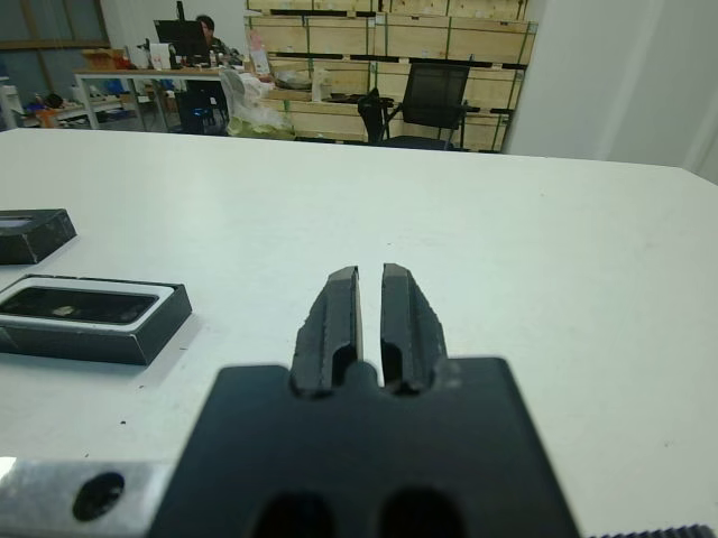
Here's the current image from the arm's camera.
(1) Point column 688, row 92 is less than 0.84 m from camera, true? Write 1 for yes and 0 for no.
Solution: 0
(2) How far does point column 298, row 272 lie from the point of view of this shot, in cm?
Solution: 28.8 cm
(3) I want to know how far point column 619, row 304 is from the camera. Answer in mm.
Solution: 265 mm
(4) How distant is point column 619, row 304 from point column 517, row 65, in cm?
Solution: 274.7 cm
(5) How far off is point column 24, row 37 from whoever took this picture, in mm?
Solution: 2888 mm
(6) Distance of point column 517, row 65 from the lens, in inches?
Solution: 92.2 in
